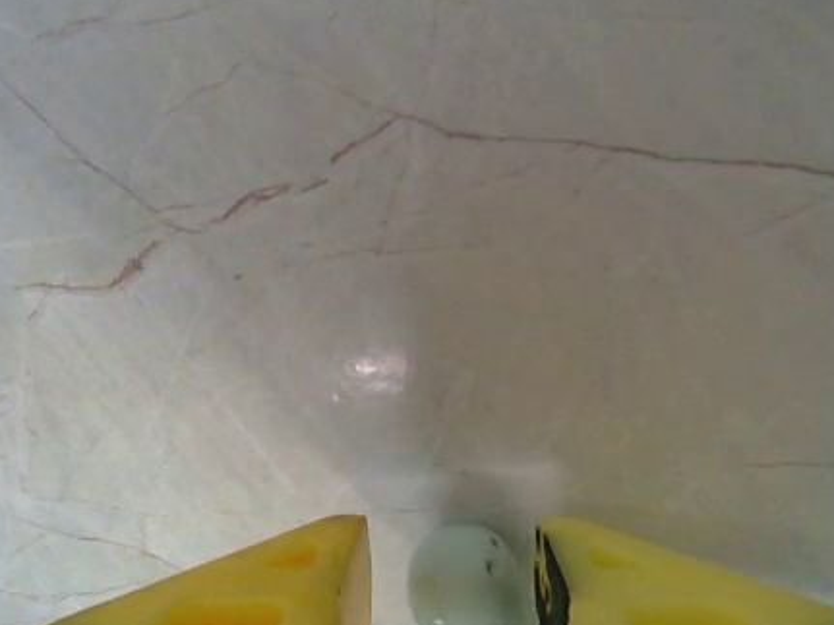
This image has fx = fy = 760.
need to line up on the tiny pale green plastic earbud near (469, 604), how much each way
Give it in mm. Right: 2 millimeters / down: 9 millimeters
